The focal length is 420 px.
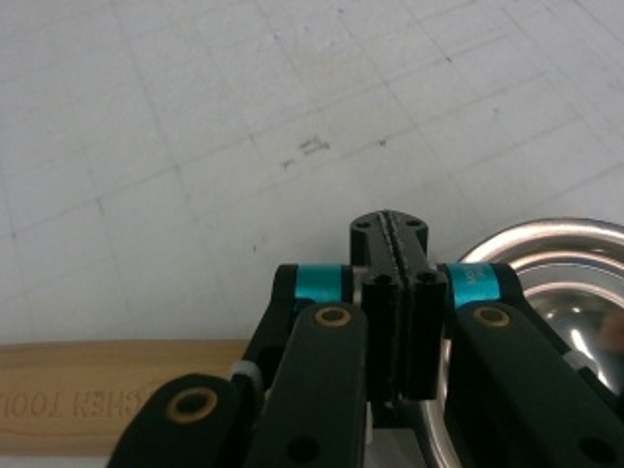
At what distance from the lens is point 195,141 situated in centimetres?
13.4

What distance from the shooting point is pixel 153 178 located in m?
0.13

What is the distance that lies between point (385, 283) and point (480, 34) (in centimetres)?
11.2

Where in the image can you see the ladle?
[601, 293]

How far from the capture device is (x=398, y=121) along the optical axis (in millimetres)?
130

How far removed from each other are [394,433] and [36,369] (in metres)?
0.07

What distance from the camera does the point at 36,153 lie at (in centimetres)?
13.7

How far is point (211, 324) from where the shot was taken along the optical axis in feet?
0.36

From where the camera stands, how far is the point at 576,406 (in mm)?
49

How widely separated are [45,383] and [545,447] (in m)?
0.09

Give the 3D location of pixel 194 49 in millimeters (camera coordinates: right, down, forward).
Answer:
(-41, -65, 151)

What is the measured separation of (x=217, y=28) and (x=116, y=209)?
0.250 ft

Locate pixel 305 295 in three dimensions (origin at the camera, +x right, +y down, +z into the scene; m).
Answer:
(-0.001, 0.012, 0.083)

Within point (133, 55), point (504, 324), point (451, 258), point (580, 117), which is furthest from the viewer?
point (133, 55)

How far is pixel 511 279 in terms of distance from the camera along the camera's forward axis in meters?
0.08

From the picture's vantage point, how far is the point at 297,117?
134 mm

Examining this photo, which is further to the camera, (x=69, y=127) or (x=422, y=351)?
(x=69, y=127)

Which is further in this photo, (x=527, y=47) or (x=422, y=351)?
(x=527, y=47)
